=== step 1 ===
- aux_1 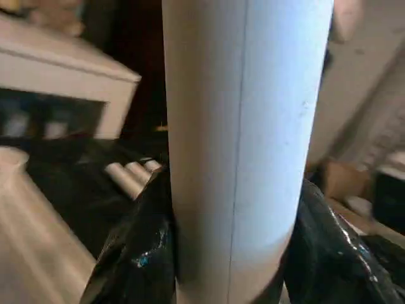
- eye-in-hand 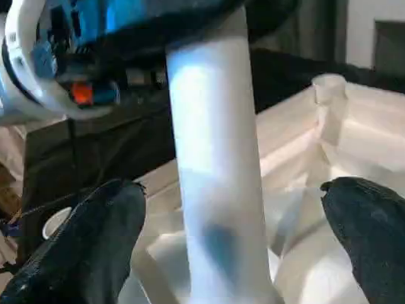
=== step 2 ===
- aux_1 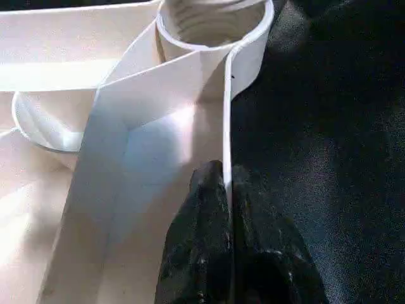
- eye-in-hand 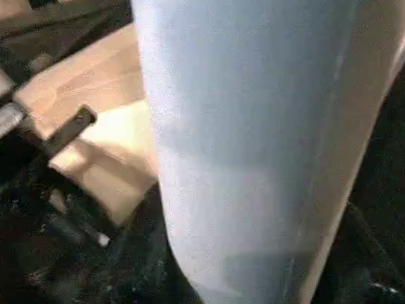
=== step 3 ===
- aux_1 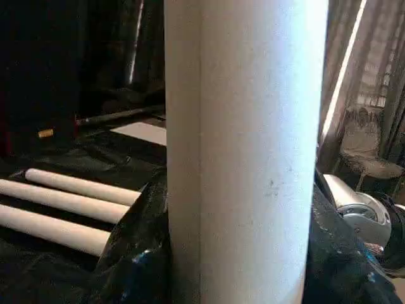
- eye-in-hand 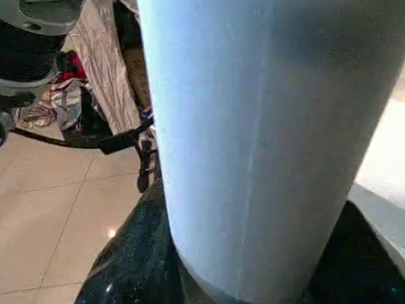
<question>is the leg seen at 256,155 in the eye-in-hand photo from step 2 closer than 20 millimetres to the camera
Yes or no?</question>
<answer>No.</answer>
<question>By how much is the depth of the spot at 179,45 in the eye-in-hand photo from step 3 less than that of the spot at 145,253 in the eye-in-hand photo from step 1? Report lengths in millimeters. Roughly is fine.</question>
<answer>256</answer>
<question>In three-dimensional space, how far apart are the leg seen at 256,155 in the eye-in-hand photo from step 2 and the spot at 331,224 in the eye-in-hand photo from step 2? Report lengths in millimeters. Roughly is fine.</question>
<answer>26</answer>
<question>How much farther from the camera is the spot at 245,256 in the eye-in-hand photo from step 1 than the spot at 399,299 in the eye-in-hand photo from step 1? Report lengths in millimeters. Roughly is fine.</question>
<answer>52</answer>
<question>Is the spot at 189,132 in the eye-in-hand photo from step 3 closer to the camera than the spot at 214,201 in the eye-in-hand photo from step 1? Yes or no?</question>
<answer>Yes.</answer>
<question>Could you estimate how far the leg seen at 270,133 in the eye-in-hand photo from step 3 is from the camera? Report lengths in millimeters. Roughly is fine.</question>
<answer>46</answer>
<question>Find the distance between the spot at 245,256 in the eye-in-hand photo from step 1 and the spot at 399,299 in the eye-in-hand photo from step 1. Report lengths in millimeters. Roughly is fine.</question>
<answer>59</answer>
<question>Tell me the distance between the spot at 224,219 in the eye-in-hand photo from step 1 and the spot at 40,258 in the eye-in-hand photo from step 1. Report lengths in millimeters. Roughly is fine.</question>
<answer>67</answer>
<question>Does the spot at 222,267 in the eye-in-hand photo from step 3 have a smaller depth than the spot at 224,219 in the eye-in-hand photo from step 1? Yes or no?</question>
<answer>Yes.</answer>
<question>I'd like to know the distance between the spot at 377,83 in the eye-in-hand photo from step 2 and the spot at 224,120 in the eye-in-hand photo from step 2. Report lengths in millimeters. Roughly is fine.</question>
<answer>25</answer>
